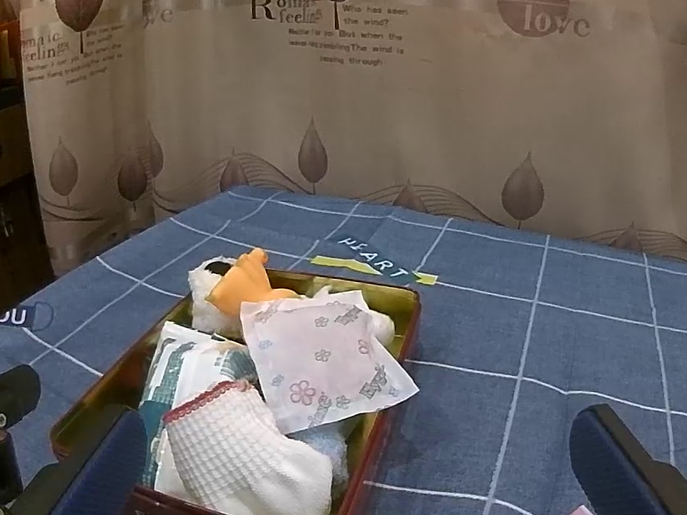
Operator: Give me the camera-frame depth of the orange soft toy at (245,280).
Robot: 12.9 in
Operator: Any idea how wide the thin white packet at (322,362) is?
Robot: 2.9 in
